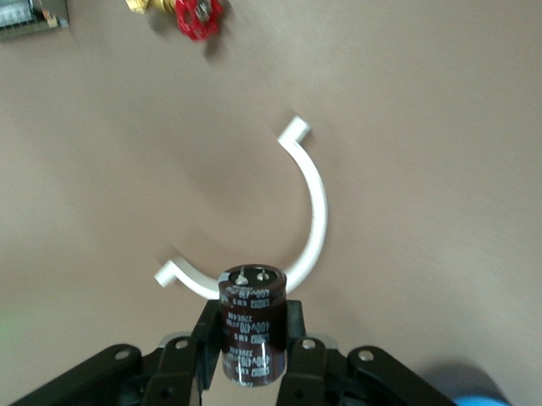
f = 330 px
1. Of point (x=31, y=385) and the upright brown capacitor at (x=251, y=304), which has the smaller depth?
upright brown capacitor at (x=251, y=304)
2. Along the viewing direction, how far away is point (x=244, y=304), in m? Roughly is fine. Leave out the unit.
0.13
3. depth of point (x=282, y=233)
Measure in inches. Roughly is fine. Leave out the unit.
12
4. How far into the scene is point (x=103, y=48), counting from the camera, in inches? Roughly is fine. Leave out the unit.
12
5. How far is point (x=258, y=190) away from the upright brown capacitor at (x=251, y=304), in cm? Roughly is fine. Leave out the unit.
18
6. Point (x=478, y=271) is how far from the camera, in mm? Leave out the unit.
267
